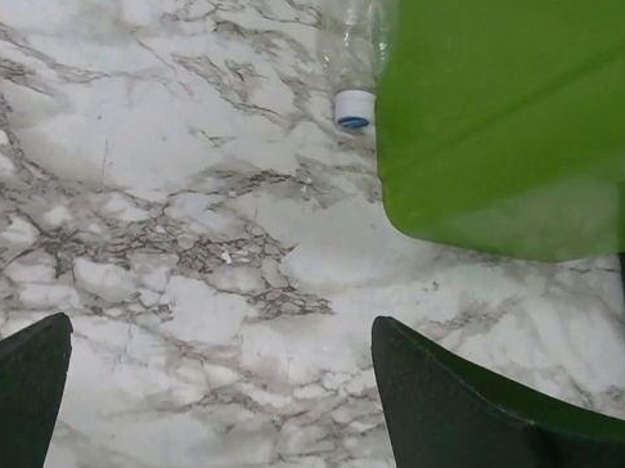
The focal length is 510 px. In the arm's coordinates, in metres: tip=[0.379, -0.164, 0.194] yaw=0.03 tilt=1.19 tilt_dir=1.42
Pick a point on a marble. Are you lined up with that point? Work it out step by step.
Marble: at (89, 135)
Going straight down, the gripper lands at: (113, 368)
Gap right in the picture: about -0.027 m
Gap up in the picture: about 0.148 m
Picture right, in the arm's axes = (cos(yaw), sin(yaw)) = (cos(0.03), sin(0.03)) = (1.000, 0.030)
Picture up, in the arm's axes = (-sin(yaw), cos(yaw)) = (-0.030, 1.000)
Move = gap right * picture right + gap up * picture up = -0.027 * (1.000, 0.030) + 0.148 * (-0.030, 1.000) = (-0.031, 0.147) m
Target = tip + move = (0.379, -0.164) + (-0.031, 0.147) = (0.348, -0.017) m
Distance to move = sqrt((-0.031)^2 + 0.147^2) = 0.150 m
Lined up (within 0.02 m)? 0.150 >= 0.02, so no
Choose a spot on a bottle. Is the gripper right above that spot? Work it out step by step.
Bottle: at (360, 7)
Going straight down, the gripper lands at: (113, 368)
Gap right in the picture: about 0.195 m
Gap up in the picture: about 0.323 m
Picture right, in the arm's axes = (cos(yaw), sin(yaw)) = (cos(0.03), sin(0.03)) = (1.000, 0.030)
Picture up, in the arm's axes = (-sin(yaw), cos(yaw)) = (-0.030, 1.000)
Move = gap right * picture right + gap up * picture up = 0.195 * (1.000, 0.030) + 0.323 * (-0.030, 1.000) = (0.185, 0.329) m
Target = tip + move = (0.379, -0.164) + (0.185, 0.329) = (0.564, 0.165) m
Distance to move = sqrt(0.185^2 + 0.329^2) = 0.377 m
Lined up (within 0.02 m)? 0.377 >= 0.02, so no
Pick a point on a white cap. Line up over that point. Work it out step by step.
White cap: at (355, 104)
Going straight down, the gripper lands at: (113, 368)
Gap right in the picture: about 0.164 m
Gap up in the picture: about 0.201 m
Picture right, in the arm's axes = (cos(yaw), sin(yaw)) = (cos(0.03), sin(0.03)) = (1.000, 0.030)
Picture up, in the arm's axes = (-sin(yaw), cos(yaw)) = (-0.030, 1.000)
Move = gap right * picture right + gap up * picture up = 0.164 * (1.000, 0.030) + 0.201 * (-0.030, 1.000) = (0.158, 0.206) m
Target = tip + move = (0.379, -0.164) + (0.158, 0.206) = (0.537, 0.042) m
Distance to move = sqrt(0.158^2 + 0.206^2) = 0.260 m
Lined up already (within 0.02 m)? 0.260 >= 0.02, so no
